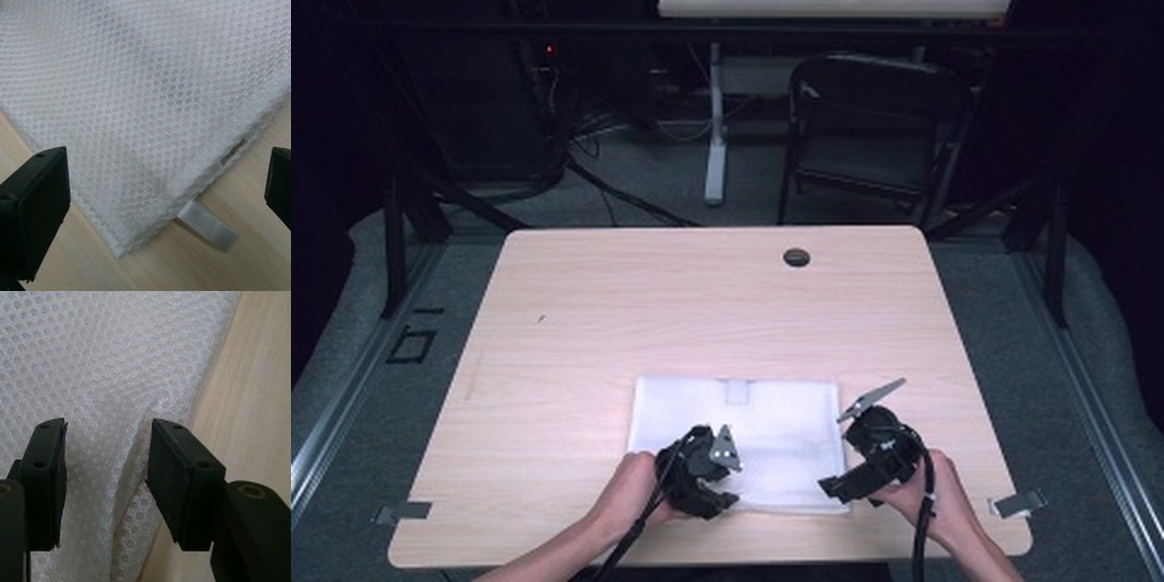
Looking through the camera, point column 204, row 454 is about 8.0 centimetres away.
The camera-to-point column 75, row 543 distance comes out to 9.6 centimetres.
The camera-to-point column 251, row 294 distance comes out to 13.8 centimetres.
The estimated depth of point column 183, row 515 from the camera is 7.9 centimetres.
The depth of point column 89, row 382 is 11.7 centimetres.
